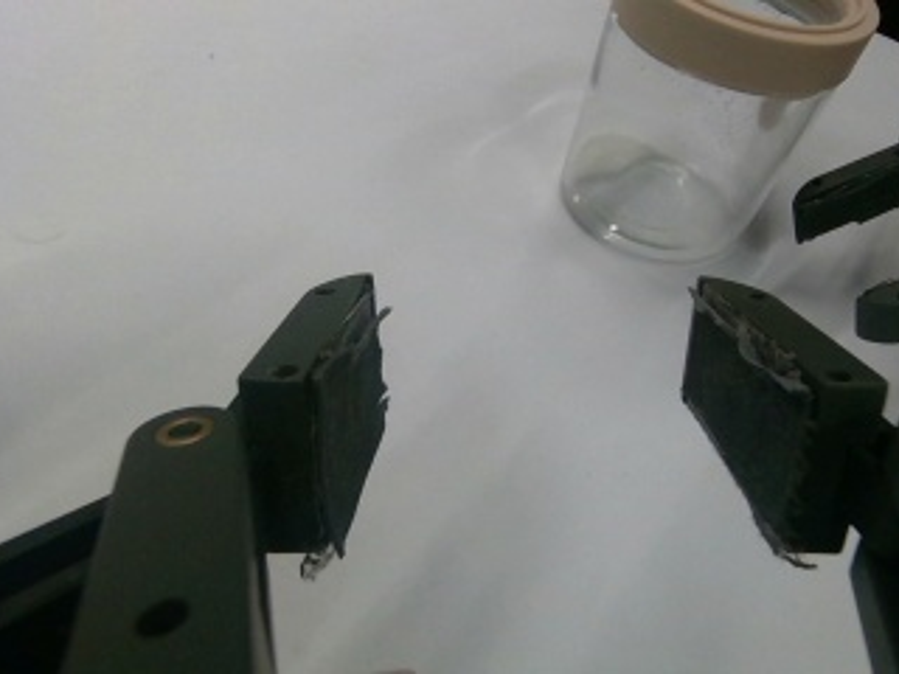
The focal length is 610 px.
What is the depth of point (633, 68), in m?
0.194
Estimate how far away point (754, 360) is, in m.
0.088
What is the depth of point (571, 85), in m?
0.312
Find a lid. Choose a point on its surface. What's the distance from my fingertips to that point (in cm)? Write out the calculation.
Where the fingertips would meet: pixel (548, 347), depth ≈ 11.2 cm
Lid: pixel (773, 54), depth ≈ 16.9 cm
Ahead = object depth − fingertip depth = 16.9 − 11.2 = 5.7 cm
Right of the fingertips ≈ 6.8 cm
Down from the fingertips ≈ -8.1 cm
Distance = √(ahead² + right² + down²) = √(5.7² + 6.8² + (-8.1)²) = 12.0 cm
